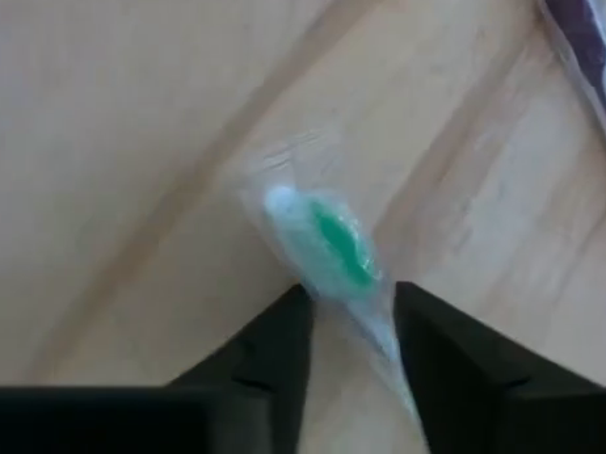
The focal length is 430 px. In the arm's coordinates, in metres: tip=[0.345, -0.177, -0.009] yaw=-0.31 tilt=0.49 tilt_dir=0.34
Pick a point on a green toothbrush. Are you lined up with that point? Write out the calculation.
Green toothbrush: pixel (332, 246)
Going straight down, the gripper lands at: (348, 295)
Offset right in the picture ≈ -0.011 m
Offset up in the picture ≈ 0.015 m
Picture right, in the arm's axes = (cos(yaw), sin(yaw)) = (cos(-0.31), sin(-0.31)) = (0.952, -0.305)
Picture up, in the arm's axes = (-sin(yaw), cos(yaw)) = (0.305, 0.952)
Move = offset right × picture right + offset up × picture up = -0.011 × (0.952, -0.305) + 0.015 × (0.305, 0.952) = (-0.006, 0.018) m
Target = tip + move = (0.345, -0.177) + (-0.006, 0.018) = (0.339, -0.159) m
Distance to move = √((-0.006)² + 0.018²) = 0.019 m
Lined up (within 0.02 m)? 0.019 < 0.02, so yes
